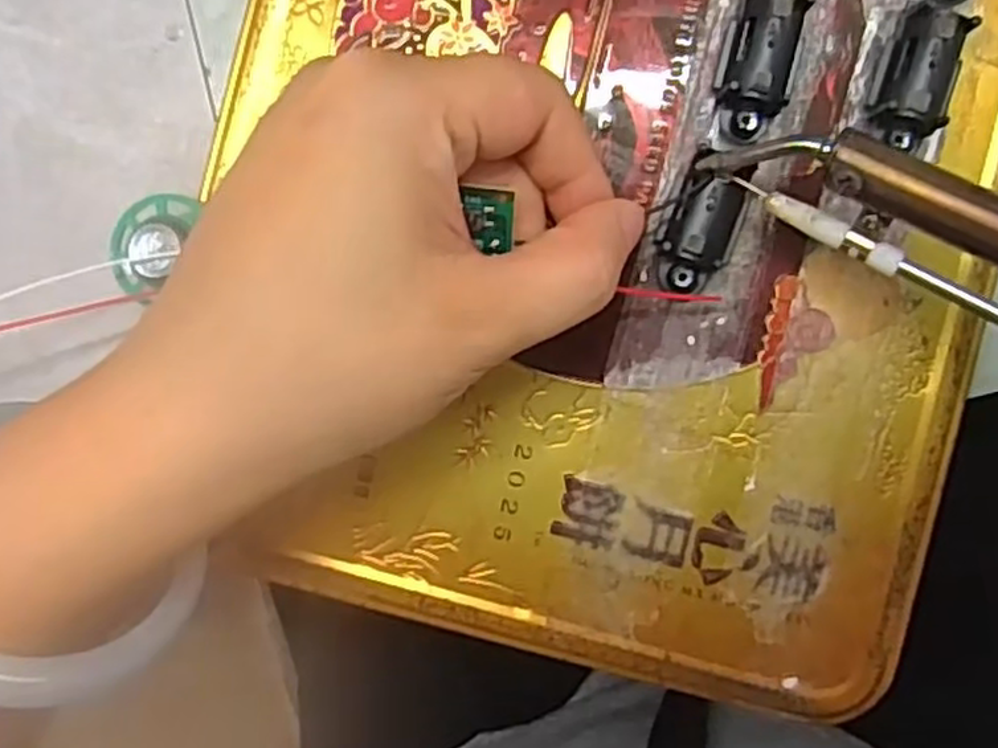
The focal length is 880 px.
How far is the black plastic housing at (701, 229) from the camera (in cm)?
20.6
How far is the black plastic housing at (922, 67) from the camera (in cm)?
20.6
